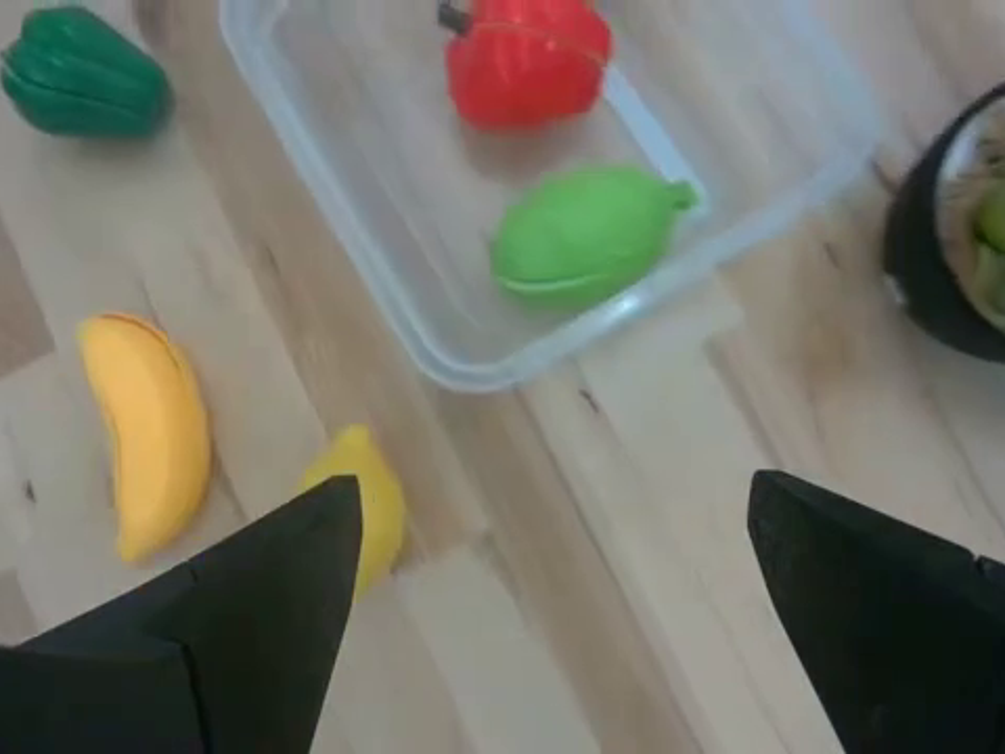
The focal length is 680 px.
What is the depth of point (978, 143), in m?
0.226
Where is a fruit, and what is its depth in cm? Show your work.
Pixel: (143, 380)
Edges: (131, 316), (172, 538)
Size in the image = sqrt((172 - 131)^2 + (538 - 316)^2) = 226 px
Real size ≈ 8.8 cm
Depth = focal length * real size / size in the image = 680 * 8.8 / 226 = 26.5 cm
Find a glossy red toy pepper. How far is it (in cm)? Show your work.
Pixel: (528, 51)
Edges: (447, 64), (606, 64)
Size in the image = 606 - 447 = 159 px
Real size ≈ 5.9 cm
Depth = focal length * real size / size in the image = 680 * 5.9 / 159 = 25.2 cm
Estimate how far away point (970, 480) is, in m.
0.274
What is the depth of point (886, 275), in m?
0.273
